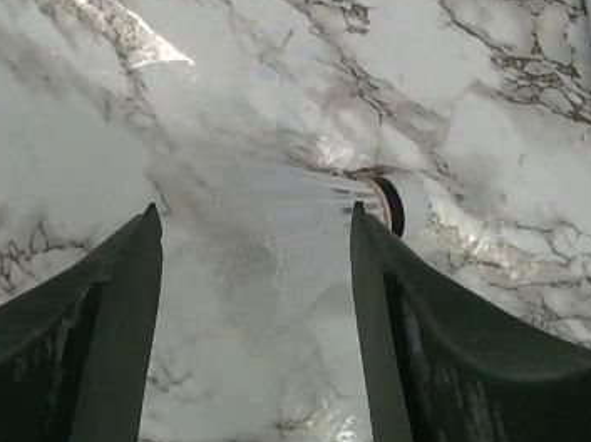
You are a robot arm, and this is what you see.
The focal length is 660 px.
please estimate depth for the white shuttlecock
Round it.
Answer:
About 26 centimeters
